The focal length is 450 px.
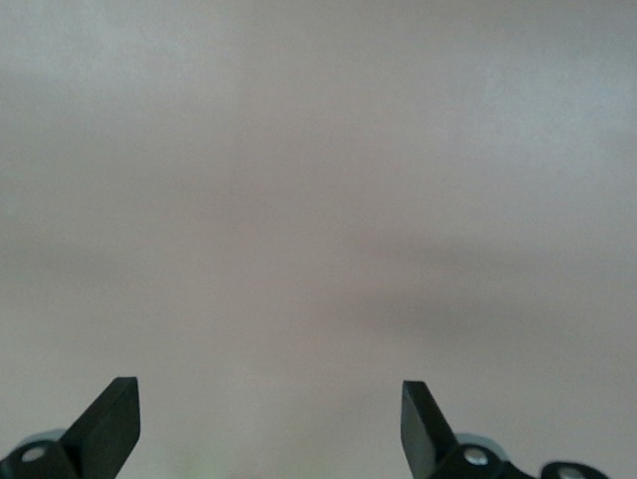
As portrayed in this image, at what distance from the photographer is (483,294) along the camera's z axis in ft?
2.050

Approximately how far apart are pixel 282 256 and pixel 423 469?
0.475 meters

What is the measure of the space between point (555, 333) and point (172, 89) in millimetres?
613

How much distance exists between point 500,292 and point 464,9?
36.7cm

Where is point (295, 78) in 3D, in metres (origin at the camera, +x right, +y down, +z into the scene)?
(-0.028, -0.195, 0.535)

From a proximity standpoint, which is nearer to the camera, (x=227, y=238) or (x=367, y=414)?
(x=227, y=238)

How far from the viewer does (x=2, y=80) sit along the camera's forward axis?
513 millimetres

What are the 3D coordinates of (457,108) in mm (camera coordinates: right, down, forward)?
(172, -164, 556)

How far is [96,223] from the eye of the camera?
1.861 ft

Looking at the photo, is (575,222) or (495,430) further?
(495,430)

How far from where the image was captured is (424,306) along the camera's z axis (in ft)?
2.050

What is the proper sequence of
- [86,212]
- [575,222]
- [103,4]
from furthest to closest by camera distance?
1. [575,222]
2. [86,212]
3. [103,4]

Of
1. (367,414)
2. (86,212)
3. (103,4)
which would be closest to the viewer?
(103,4)

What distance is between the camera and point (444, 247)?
60.4 cm

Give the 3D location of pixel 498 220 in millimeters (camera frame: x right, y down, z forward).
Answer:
(239, -26, 598)

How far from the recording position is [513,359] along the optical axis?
2.142 ft

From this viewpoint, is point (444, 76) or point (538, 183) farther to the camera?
point (538, 183)

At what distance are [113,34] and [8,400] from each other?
0.527 meters

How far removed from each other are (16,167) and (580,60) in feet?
2.335

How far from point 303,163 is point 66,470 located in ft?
1.584

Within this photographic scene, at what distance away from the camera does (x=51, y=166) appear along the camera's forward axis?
544mm

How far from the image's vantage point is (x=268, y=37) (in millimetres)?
520

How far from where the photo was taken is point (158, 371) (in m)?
0.628
